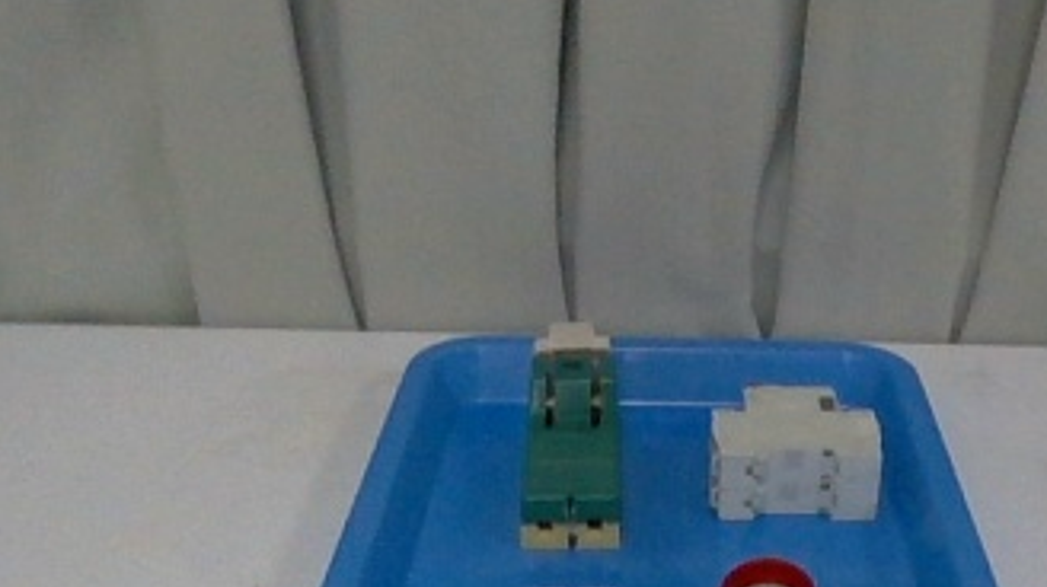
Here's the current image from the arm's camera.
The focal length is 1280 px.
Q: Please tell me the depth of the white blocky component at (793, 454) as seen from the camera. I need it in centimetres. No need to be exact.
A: I'd say 57 centimetres.
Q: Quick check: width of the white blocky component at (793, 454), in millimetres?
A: Somewhere near 74 millimetres.
